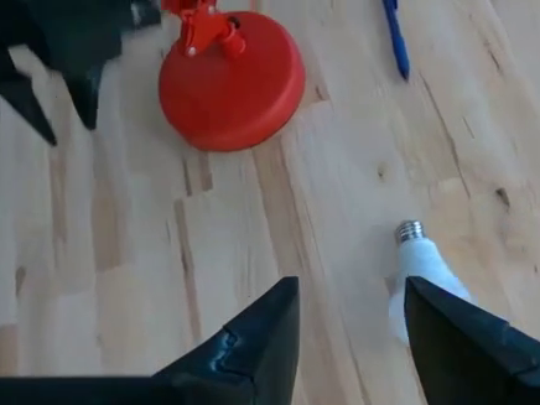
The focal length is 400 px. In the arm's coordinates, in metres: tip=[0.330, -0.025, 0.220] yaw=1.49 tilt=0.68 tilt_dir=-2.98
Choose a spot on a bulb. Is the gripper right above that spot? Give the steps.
Bulb: pixel (421, 261)
Where the gripper would land: (383, 327)
Offset right in the picture ~ 0.032 m
Offset up in the picture ~ 0.048 m
Picture right, in the arm's axes = (cos(yaw), sin(yaw)) = (cos(1.49), sin(1.49)) = (0.081, 0.997)
Picture up, in the arm's axes = (-sin(yaw), cos(yaw)) = (-0.997, 0.081)
Move = offset right * picture right + offset up * picture up = 0.032 * (0.081, 0.997) + 0.048 * (-0.997, 0.081) = (-0.045, 0.036) m
New position = tip + move = (0.330, -0.025) + (-0.045, 0.036) = (0.285, 0.011) m
Length of the move = sqrt((-0.045)**2 + 0.036**2) = 0.058 m
Lined up (within 0.02 m)? 0.058 >= 0.02, so no
